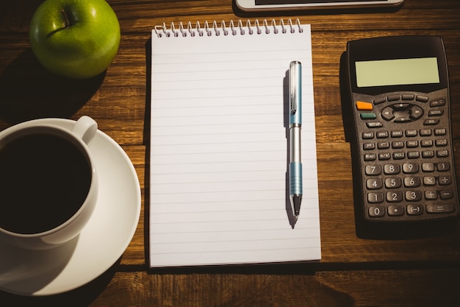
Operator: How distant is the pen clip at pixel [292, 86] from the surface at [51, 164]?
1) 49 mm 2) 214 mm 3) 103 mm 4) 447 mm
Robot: 2
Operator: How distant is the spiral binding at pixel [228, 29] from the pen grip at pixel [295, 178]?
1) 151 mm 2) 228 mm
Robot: 1
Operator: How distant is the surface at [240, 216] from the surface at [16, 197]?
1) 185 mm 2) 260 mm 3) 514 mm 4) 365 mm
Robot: 1
